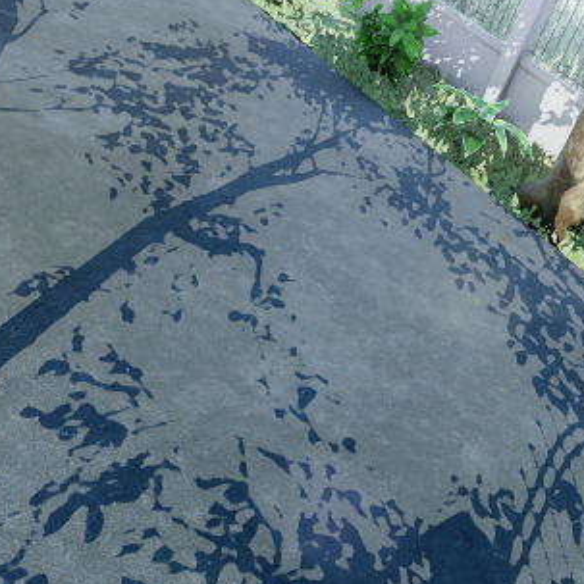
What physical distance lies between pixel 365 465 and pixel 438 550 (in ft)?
2.49

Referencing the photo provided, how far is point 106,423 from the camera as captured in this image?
3.89 meters

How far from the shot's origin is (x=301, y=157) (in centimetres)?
786

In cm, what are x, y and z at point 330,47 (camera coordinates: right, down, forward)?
(82, -428, 1194)

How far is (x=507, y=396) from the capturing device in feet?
16.7

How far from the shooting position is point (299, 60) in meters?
10.9

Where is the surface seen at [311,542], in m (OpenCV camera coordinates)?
(0.11, 1.47, 3.48)

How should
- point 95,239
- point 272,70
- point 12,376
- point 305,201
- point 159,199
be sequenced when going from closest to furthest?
point 12,376, point 95,239, point 159,199, point 305,201, point 272,70

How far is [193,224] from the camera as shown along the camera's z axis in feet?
19.6

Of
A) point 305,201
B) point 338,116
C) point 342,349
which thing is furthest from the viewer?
point 338,116

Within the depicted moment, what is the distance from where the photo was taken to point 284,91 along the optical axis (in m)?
9.50

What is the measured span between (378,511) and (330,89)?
25.8ft

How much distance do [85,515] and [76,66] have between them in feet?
19.6

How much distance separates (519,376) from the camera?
17.6 ft

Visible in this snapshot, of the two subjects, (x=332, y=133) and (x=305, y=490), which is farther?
(x=332, y=133)

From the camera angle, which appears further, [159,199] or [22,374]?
[159,199]

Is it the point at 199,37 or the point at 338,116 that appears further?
the point at 199,37

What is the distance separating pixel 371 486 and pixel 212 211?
130 inches

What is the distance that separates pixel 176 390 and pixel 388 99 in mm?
7572

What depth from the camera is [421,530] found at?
3706 millimetres

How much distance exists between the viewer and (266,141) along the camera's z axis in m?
7.92

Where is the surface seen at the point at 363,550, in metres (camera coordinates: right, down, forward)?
(0.42, 1.55, 3.50)

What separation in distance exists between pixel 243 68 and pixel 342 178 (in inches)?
116
